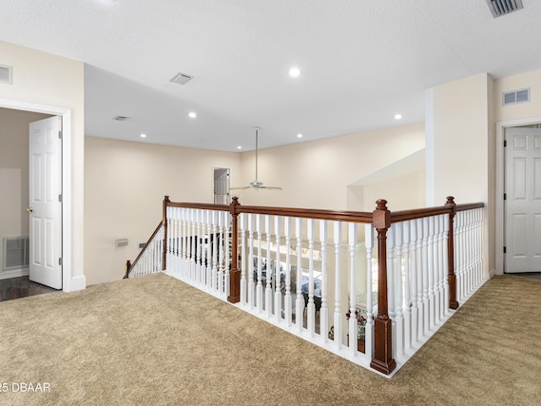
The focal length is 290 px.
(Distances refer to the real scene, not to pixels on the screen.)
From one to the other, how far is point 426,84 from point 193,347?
427 cm

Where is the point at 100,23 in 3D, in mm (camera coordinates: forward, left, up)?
(2657, 1524, 1612)

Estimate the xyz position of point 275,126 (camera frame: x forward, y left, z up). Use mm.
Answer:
(6699, -115, 1746)

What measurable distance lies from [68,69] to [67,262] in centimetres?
217

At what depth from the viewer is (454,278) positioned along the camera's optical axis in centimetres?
267

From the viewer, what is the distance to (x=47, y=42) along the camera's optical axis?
2.96 meters

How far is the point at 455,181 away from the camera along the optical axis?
3893 millimetres

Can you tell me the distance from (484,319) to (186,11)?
3.63m

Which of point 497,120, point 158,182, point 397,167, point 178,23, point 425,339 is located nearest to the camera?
point 425,339

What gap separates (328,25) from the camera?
2.66 metres

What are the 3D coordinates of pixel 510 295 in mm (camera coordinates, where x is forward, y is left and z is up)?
(3019, -2532, -974)

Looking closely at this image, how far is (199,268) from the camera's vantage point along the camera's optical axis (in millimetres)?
3491

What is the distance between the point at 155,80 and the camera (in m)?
3.96

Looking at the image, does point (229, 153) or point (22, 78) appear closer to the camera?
point (22, 78)

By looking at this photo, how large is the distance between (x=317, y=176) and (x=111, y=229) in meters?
5.95

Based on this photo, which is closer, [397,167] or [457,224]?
[457,224]

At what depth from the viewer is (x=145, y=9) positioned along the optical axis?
2.46 meters

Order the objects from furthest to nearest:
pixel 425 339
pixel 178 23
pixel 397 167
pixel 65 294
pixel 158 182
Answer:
pixel 158 182 > pixel 397 167 > pixel 65 294 > pixel 178 23 > pixel 425 339

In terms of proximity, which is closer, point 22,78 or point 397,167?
point 22,78

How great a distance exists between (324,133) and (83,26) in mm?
5623

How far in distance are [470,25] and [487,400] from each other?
9.80ft

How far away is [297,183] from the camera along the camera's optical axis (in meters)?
8.90

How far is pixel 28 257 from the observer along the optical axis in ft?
13.7
